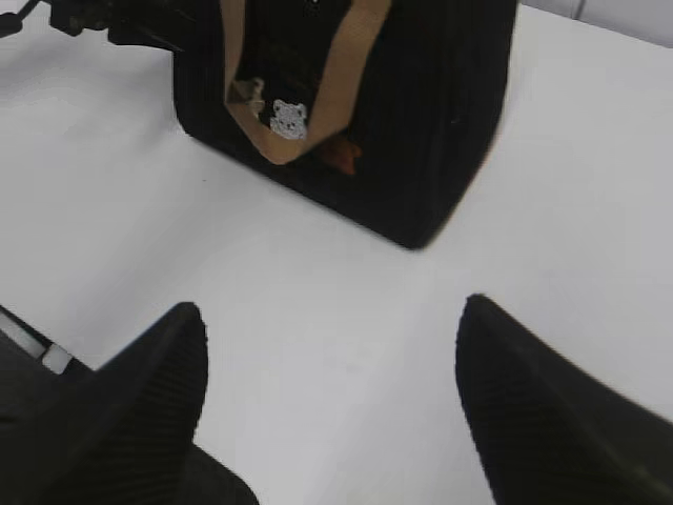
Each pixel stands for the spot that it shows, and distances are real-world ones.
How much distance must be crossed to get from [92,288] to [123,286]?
0.025 meters

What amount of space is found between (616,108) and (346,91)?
314 millimetres

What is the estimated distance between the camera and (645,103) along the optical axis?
51.7 centimetres

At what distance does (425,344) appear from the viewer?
1.242 ft

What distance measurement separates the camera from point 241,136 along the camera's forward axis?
0.452 m

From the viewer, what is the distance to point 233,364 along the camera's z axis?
14.71 inches

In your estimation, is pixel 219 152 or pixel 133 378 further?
pixel 219 152

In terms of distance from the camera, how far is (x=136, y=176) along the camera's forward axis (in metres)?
0.474

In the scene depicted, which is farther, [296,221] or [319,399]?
[296,221]

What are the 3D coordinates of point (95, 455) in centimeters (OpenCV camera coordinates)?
(-3.1, 2.9, 6.7)

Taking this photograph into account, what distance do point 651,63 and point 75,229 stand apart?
0.593 m

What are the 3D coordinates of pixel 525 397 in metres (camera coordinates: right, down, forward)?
(0.031, 0.027, 0.085)

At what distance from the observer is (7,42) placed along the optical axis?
1.949ft

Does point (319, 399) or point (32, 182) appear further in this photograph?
point (32, 182)

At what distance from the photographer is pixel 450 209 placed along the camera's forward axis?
0.423 meters

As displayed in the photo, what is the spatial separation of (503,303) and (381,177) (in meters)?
0.135

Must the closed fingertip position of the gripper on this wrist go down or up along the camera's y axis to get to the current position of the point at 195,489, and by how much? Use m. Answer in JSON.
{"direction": "down", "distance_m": 0.131}

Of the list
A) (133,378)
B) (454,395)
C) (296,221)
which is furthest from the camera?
(296,221)

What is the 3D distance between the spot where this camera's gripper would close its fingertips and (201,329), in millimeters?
30

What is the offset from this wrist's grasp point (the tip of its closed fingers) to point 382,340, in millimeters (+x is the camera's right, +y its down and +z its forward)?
(33, 53, 260)

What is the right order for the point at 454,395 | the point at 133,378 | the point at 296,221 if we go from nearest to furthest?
the point at 133,378, the point at 454,395, the point at 296,221

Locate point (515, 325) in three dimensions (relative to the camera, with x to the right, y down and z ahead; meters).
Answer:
(0.035, 0.018, 0.103)

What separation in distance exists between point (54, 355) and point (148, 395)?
13.75 inches

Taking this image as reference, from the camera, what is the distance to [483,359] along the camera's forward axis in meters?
0.103

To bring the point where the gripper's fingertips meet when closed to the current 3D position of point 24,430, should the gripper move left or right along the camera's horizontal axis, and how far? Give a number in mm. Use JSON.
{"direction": "left", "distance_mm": 42}

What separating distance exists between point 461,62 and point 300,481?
28.6cm

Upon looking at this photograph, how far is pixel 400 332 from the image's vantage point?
1.262ft
